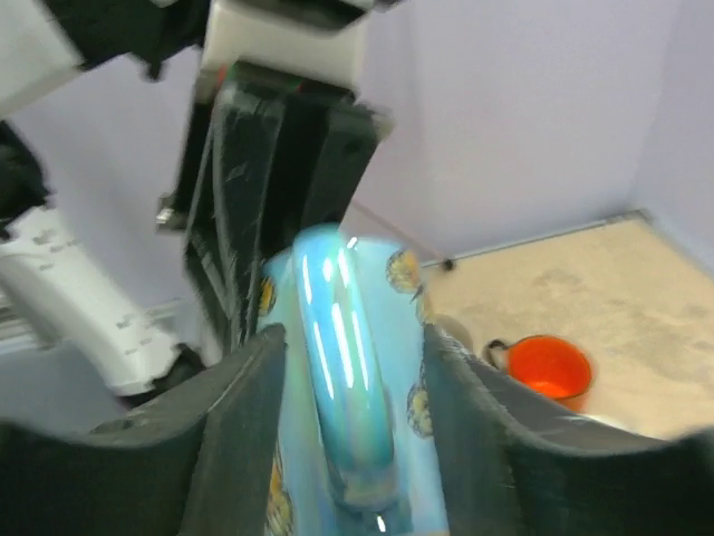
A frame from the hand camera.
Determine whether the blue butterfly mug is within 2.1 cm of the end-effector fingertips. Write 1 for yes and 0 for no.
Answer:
0
